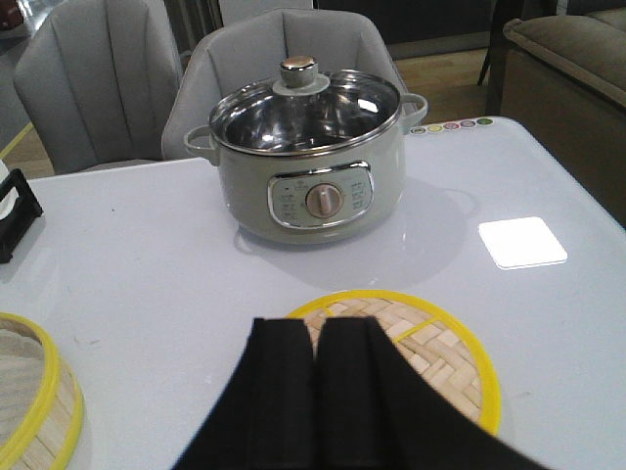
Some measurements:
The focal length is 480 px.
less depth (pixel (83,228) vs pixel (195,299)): Pixel (195,299)
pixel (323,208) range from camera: 0.535 m
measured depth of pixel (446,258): 0.566 m
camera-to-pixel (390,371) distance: 0.093 m
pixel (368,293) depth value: 0.506 m
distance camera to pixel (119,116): 1.459 m
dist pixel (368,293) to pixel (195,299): 0.200 m
